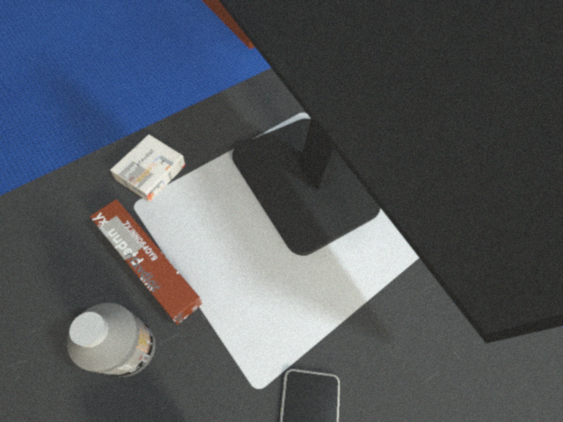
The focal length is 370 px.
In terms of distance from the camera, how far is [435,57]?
0.283m

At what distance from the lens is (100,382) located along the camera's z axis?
44.9 cm

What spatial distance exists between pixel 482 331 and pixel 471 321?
14 mm

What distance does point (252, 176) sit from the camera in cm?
59.1

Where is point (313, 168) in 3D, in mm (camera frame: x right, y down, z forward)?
(49, -65, 570)

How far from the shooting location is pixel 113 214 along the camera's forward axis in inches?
20.03

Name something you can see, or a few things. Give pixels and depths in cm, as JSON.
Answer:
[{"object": "bottle", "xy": [110, 341], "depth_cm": 36.1}, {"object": "monitor", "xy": [422, 141], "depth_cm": 33.2}, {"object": "box", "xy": [148, 168], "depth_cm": 55.7}]

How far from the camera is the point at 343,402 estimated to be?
46.6cm

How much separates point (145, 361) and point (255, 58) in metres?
1.493

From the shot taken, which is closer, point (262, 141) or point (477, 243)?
point (477, 243)

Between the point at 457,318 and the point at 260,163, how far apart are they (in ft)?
1.227

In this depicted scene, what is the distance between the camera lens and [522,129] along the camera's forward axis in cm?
24.8

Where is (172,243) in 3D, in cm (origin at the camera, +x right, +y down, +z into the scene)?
(-15.7, 4.8, 53.8)

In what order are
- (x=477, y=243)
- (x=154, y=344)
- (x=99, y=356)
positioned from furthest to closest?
1. (x=154, y=344)
2. (x=99, y=356)
3. (x=477, y=243)

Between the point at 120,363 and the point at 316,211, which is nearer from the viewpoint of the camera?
the point at 120,363

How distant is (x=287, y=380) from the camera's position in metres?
0.464

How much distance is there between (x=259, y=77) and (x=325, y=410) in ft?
1.851

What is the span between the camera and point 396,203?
1.335 feet
